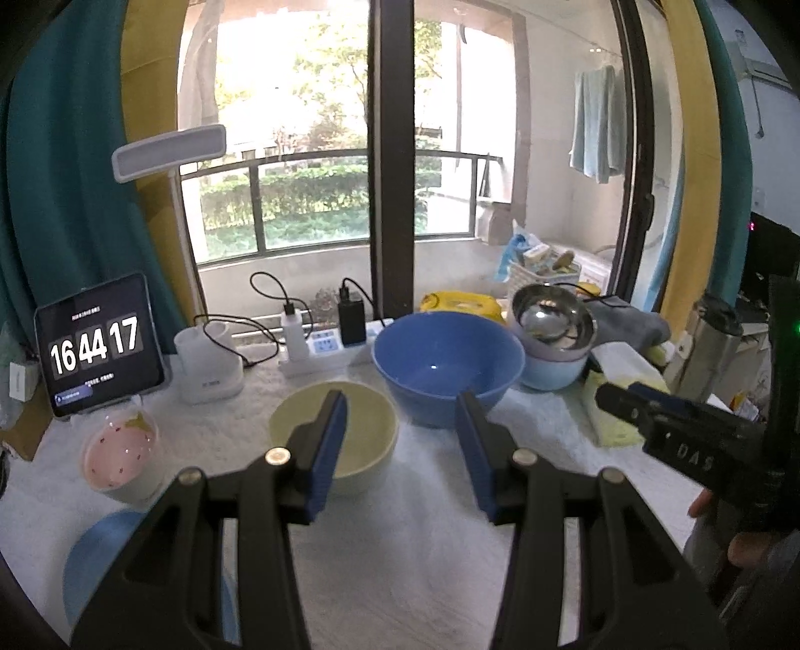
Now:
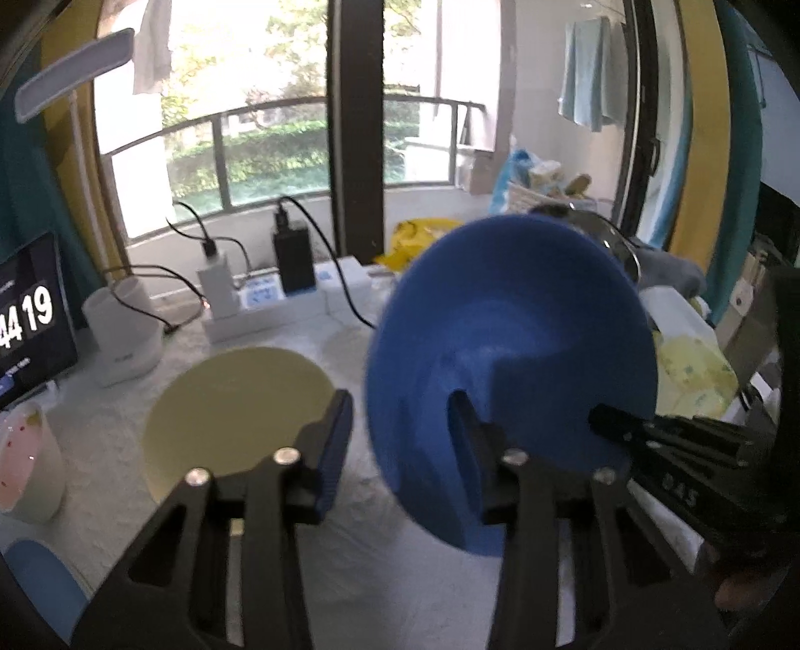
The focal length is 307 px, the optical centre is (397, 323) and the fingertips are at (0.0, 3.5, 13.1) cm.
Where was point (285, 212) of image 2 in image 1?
[347, 288]
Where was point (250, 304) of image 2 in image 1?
[317, 351]
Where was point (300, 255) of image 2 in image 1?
[357, 318]
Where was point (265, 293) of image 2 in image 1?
[327, 343]
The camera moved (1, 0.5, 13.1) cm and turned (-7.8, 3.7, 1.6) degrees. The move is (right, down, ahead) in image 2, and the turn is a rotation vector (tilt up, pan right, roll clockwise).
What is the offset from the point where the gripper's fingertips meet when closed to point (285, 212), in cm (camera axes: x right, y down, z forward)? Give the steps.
Match in image 1: (347, 288)
Lens distortion: too large to triangulate
Depth by eye ≈ 26.6 cm
Right of the camera ≈ -10.7 cm
Down from the camera ≈ -10.5 cm
Offset = (right, down, depth) - fingertips = (-10.7, -10.5, 26.6) - (0.0, 3.5, 13.1) = (-10.7, -14.0, 13.5) cm
Would the fingertips close on that exact spot? no
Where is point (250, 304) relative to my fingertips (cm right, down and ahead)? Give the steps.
Match in image 1: (317, 351)
Lens distortion: too large to triangulate
Depth by eye ≈ 28.4 cm
Right of the camera ≈ -14.8 cm
Down from the camera ≈ -1.8 cm
Offset = (right, down, depth) - fingertips = (-14.8, -1.8, 28.4) - (0.0, 3.5, 13.1) = (-14.8, -5.3, 15.3) cm
Would the fingertips close on that exact spot? no
